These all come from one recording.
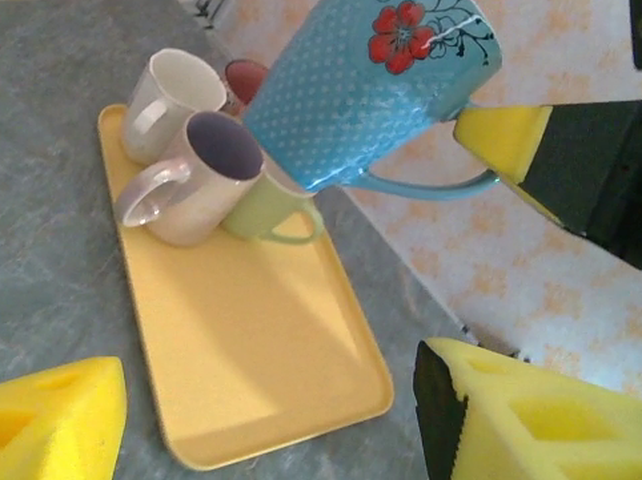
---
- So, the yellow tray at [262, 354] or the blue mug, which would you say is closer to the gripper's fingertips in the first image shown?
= blue mug
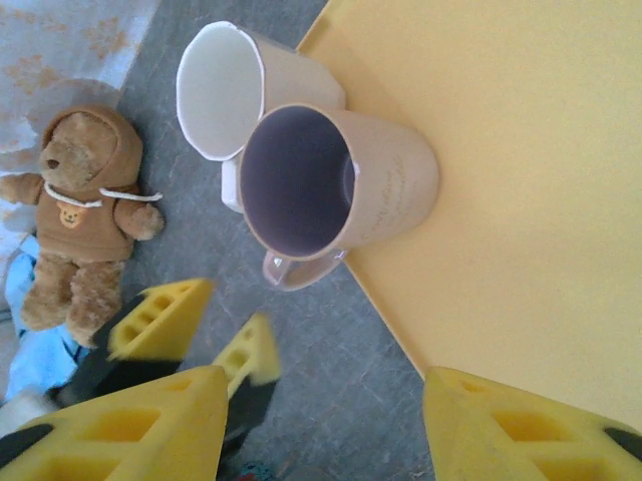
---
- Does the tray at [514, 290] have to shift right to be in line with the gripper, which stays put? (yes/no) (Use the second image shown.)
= No.
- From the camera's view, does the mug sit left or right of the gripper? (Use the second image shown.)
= left
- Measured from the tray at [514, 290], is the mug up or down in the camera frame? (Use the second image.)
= up
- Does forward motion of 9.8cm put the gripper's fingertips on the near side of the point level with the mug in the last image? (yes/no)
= Yes.
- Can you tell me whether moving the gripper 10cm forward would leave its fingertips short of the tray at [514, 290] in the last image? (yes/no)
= Yes.
